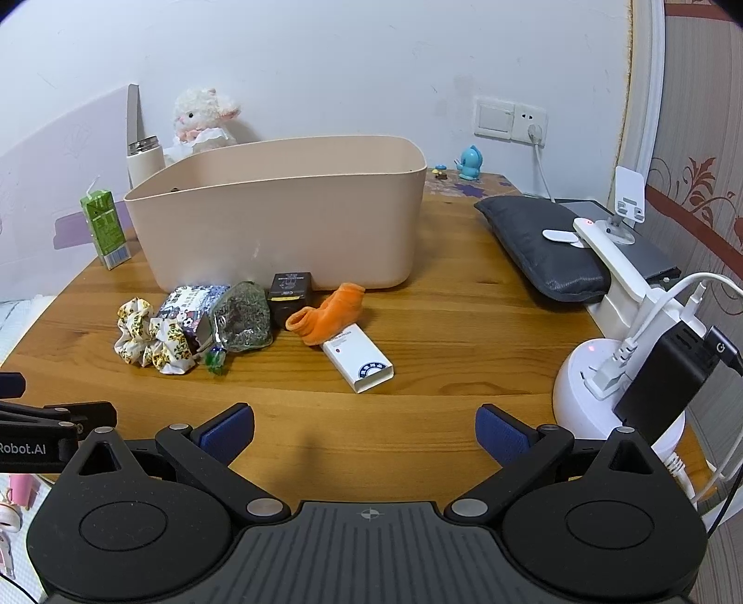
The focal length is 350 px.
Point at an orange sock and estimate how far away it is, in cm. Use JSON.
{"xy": [316, 325], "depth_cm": 25.5}
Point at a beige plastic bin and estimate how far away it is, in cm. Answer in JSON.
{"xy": [326, 206], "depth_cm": 26.1}
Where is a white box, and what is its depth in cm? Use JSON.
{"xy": [354, 355], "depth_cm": 24.7}
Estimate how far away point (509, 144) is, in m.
0.662
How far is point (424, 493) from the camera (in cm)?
18.2
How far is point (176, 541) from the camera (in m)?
0.043
